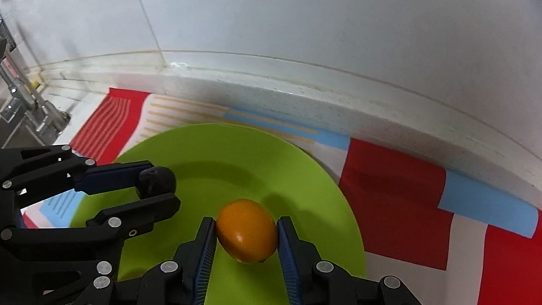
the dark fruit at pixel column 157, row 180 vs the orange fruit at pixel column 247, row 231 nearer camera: orange fruit
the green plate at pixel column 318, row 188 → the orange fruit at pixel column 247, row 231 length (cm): 6
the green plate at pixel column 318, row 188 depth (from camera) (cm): 14
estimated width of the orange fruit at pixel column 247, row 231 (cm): 3
